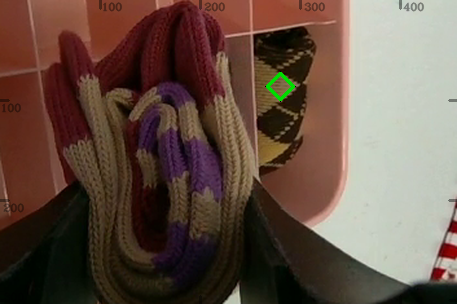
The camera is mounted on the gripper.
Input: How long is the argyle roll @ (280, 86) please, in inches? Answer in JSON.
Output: {"value_in": 3.2}
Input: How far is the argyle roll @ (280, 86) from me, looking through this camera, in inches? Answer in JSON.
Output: {"value_in": 11.2}
